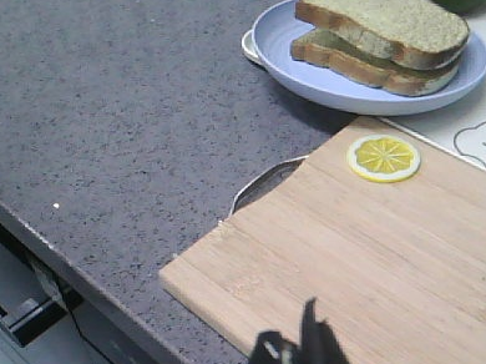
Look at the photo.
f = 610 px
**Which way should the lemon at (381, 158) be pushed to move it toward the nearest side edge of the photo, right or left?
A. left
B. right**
B.

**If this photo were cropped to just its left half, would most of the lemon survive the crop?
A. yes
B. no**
B.

